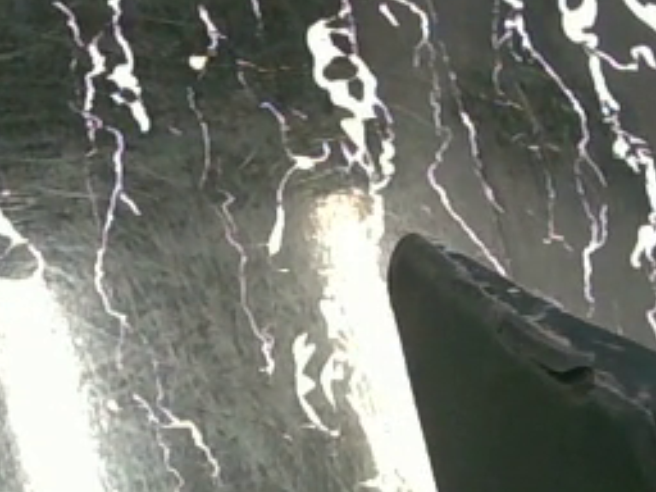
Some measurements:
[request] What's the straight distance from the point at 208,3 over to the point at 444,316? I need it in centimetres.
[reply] Around 27.9 centimetres.
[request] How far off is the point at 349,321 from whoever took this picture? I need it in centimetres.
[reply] Around 40.1 centimetres.
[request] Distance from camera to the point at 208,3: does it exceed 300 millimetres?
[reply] Yes.
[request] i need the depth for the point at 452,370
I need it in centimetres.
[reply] Around 13.2 centimetres.
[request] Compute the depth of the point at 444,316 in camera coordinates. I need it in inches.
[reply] Around 5.3 inches.
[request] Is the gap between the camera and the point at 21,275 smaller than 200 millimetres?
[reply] No.
